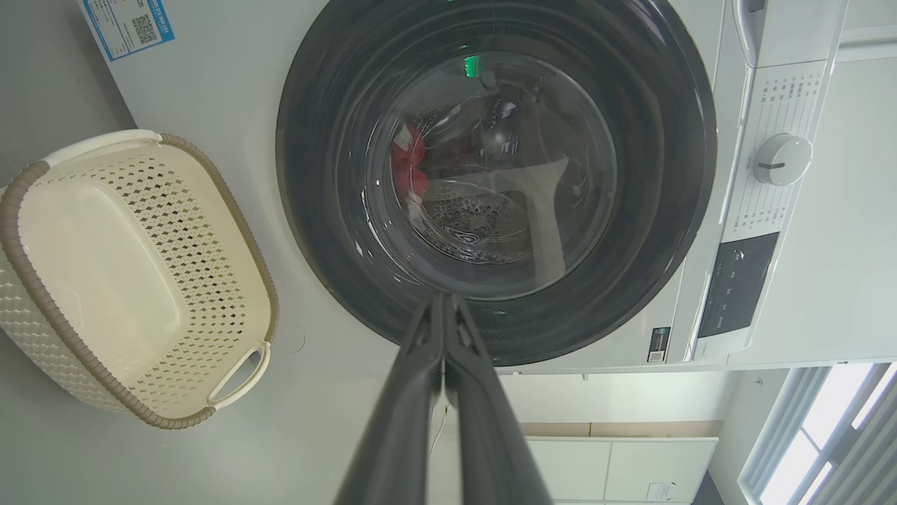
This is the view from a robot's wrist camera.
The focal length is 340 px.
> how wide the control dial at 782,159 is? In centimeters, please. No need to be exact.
roughly 5 cm
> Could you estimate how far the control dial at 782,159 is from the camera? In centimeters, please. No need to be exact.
It's 32 cm away.
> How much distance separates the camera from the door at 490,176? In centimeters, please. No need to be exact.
About 44 cm from the camera.
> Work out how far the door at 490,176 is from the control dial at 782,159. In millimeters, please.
Somewhere around 301 mm.
